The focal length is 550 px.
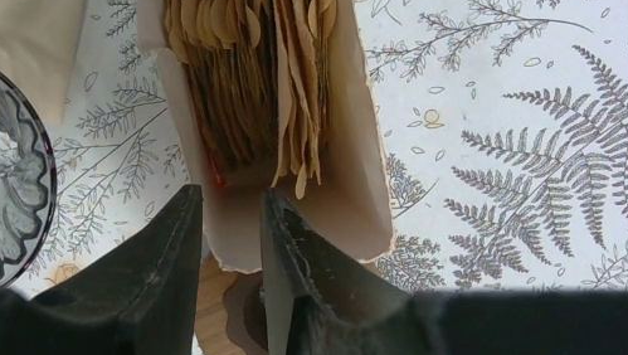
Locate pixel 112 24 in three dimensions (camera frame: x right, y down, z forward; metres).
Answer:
(-0.105, -0.080, 0.268)

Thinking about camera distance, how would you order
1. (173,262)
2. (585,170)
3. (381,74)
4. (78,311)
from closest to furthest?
(78,311)
(173,262)
(381,74)
(585,170)

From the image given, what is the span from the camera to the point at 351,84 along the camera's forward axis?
6.84 inches

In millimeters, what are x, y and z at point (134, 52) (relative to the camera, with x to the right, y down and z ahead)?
(-95, -66, 273)

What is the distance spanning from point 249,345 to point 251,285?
3.3 centimetres

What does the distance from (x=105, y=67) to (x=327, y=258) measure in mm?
221

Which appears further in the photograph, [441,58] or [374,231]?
[441,58]

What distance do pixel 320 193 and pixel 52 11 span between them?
0.532 feet

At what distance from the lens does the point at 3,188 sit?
10.17 inches

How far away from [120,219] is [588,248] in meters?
0.257

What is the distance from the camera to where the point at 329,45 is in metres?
0.176

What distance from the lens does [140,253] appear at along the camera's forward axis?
9.4 centimetres

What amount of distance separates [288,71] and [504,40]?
174 millimetres

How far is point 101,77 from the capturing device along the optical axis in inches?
10.76

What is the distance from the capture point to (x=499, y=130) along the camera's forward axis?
30.4 cm

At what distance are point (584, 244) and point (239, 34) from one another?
24.2cm

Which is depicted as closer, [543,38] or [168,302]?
[168,302]

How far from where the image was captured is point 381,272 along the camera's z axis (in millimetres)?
314

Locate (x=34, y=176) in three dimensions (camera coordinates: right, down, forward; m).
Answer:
(-0.115, 0.000, 0.211)

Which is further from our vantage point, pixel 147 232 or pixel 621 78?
pixel 621 78

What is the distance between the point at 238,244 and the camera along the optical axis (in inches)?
6.55

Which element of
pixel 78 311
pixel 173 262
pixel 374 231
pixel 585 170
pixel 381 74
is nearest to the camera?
pixel 78 311

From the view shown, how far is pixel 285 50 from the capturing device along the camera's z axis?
6.31 inches
